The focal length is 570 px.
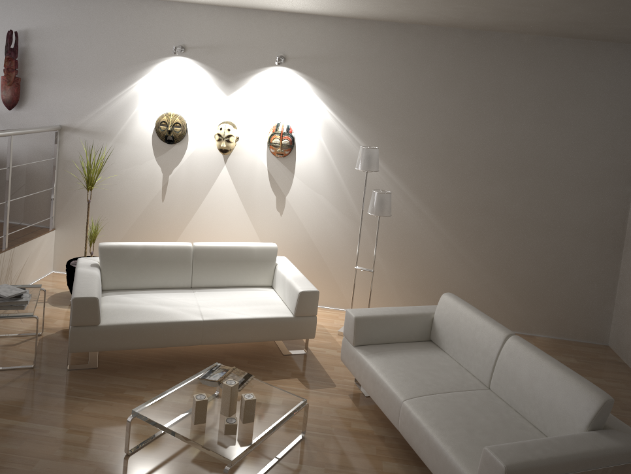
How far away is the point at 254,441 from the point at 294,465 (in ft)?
1.30

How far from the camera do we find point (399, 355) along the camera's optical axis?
157 inches

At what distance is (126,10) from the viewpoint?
17.2 feet

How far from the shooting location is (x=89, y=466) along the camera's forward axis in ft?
10.7

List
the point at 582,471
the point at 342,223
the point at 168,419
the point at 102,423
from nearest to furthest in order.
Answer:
the point at 582,471
the point at 168,419
the point at 102,423
the point at 342,223

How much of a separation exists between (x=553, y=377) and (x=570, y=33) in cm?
295

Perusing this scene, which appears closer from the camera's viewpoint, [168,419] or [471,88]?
[168,419]

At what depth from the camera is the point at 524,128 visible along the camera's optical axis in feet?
17.1

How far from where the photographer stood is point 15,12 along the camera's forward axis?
533cm

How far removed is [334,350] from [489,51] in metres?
2.98

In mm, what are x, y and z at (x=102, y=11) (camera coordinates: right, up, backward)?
(-2059, 2160, -5259)

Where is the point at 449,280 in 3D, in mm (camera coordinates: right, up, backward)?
(1279, -408, -5615)

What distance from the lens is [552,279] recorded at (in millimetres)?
5529

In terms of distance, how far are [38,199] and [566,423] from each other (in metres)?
5.04

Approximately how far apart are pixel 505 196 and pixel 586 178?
75 cm

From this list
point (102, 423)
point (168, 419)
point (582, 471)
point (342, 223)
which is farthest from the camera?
point (342, 223)

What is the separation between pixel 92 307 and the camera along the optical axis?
3.96 m

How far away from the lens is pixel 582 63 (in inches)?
198

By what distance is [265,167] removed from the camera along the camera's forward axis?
18.0ft

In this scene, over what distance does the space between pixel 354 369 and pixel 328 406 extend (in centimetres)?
29

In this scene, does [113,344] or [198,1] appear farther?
[198,1]

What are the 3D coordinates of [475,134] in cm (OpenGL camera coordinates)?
(150, 95, -526)

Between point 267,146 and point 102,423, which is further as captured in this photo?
point 267,146
